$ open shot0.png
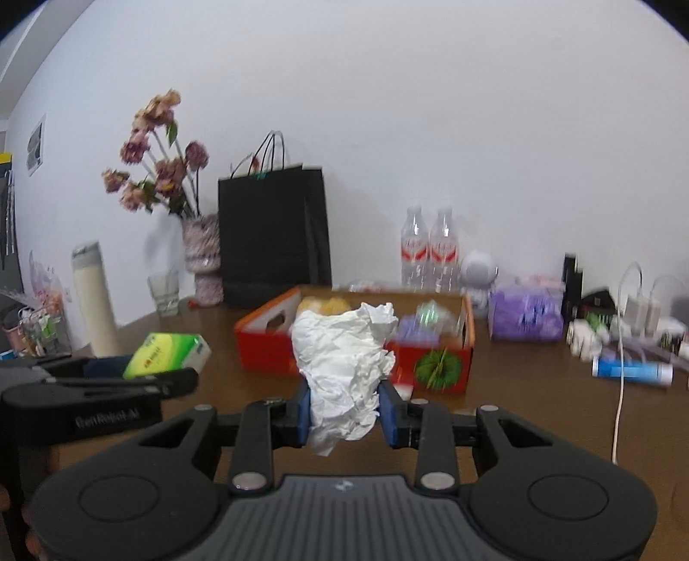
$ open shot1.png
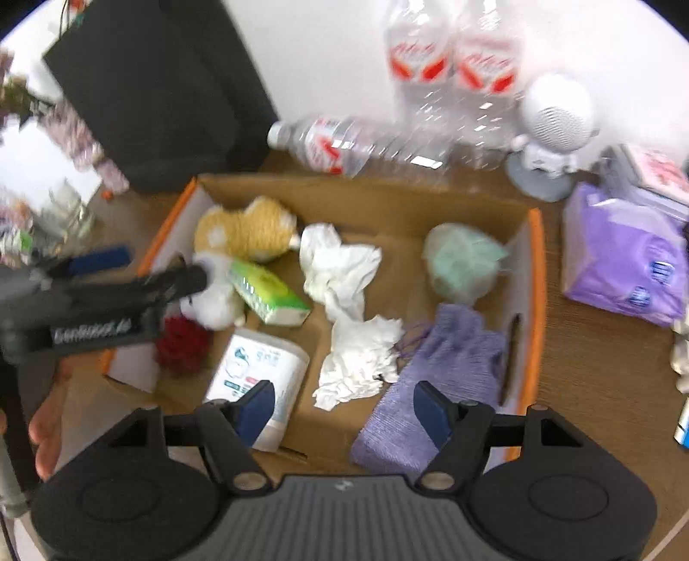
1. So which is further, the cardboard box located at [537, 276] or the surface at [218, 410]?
cardboard box located at [537, 276]
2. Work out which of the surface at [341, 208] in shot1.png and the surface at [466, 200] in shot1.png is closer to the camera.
surface at [466, 200] in shot1.png
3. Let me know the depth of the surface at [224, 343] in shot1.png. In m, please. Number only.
0.287
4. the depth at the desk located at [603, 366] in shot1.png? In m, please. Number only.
0.209
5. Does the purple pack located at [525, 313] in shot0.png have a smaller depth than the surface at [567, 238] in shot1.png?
Nope
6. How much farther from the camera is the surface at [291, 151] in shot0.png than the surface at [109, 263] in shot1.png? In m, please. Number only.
0.534
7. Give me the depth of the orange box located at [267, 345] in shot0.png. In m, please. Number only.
0.431
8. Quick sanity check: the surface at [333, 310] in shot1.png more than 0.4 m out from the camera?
Nope
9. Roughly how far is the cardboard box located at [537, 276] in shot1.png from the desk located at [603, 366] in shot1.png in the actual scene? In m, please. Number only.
0.125
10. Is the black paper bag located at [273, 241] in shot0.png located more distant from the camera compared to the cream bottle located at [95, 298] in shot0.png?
Yep
